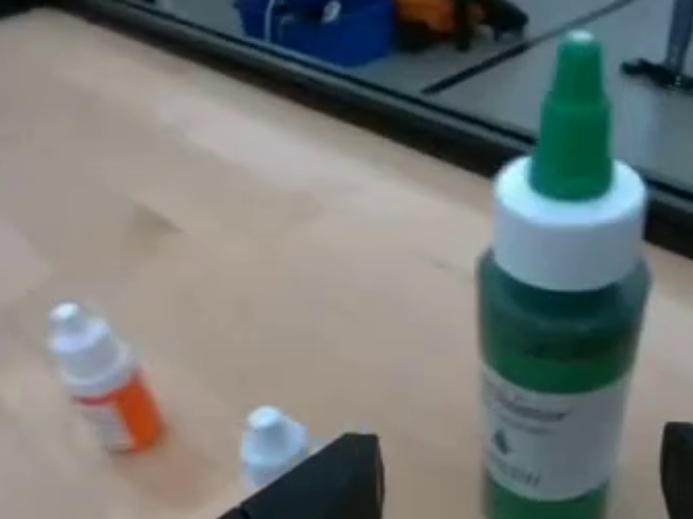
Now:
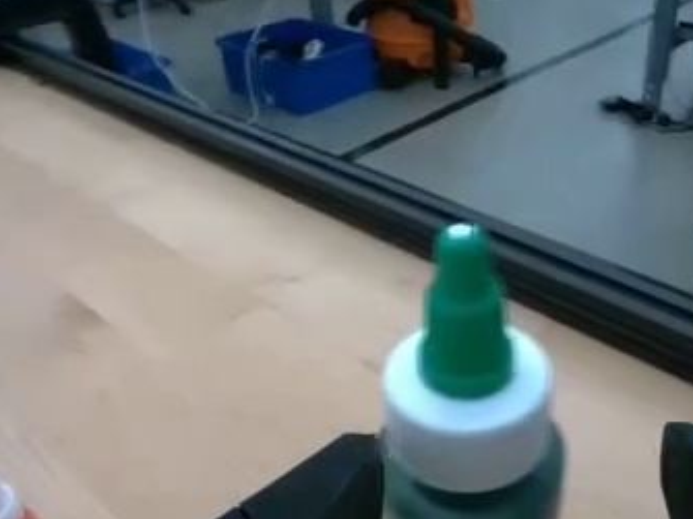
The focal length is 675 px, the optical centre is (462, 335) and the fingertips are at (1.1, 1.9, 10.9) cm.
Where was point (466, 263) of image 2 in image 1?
[577, 68]
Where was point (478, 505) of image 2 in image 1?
[568, 308]
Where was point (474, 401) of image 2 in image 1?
[576, 204]
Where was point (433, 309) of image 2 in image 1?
[546, 110]
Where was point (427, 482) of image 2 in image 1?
[523, 280]
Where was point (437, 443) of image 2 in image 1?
[539, 239]
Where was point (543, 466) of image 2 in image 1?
[630, 281]
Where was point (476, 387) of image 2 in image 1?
[579, 192]
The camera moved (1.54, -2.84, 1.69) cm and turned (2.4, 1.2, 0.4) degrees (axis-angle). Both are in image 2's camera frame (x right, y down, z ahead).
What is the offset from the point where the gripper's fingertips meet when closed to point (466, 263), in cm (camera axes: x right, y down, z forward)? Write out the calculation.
Same point in image 1: (577, 68)
Lens distortion: small
Corrected for the turn = (577, 68) rotated by (-2.4, -1.2, -0.4) degrees = (559, 100)
Parallax in y = 100 - 263 = -163 px
Pixels from centre = 100 - 335 = -235 px
Depth = (focal length * move down - pixels from centre * move ahead) / parallax = (675 * (-2.84) - (-235) * 1.69) / (-163) = (-1917 - (-397.15)) / (-163) = -1519.85 / (-163) = 9.3 cm
Right of the camera = (x - centre x) * depth / focal length = (466 - 462) * 9.3 / 675 = 0.1 cm
Down from the camera = (y - centre y) * depth / focal length = (263 - 335) * 9.3 / 675 = -1.0 cm
From the fingertips = (right, down, depth) - fingertips = (0.1, -1.0, 9.3) - (1.1, 1.9, 10.9) = (-1.0, -2.9, -1.6) cm
Is that point where the fingertips would close? no
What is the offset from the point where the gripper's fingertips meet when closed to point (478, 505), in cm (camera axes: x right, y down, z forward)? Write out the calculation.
Same point in image 1: (568, 308)
Lens distortion: small
Corrected for the turn = (568, 308) rotated by (-2.4, -1.2, -0.4) degrees = (553, 336)
Parallax in y = 336 - 505 = -169 px
Pixels from centre = 336 - 335 = 1 px
Depth = (focal length * move down - pixels from centre * move ahead) / parallax = (675 * (-2.84) - 1 * 1.69) / (-169) = (-1917 - 1.69) / (-169) = -1918.69 / (-169) = 11.4 cm
Right of the camera = (x - centre x) * depth / focal length = (478 - 462) * 11.4 / 675 = 0.3 cm
Down from the camera = (y - centre y) * depth / focal length = (505 - 335) * 11.4 / 675 = 2.9 cm
From the fingertips = (right, down, depth) - fingertips = (0.3, 2.9, 11.4) - (1.1, 1.9, 10.9) = (-0.8, 1.0, 0.5) cm
Is that point where the fingertips would close? maybe
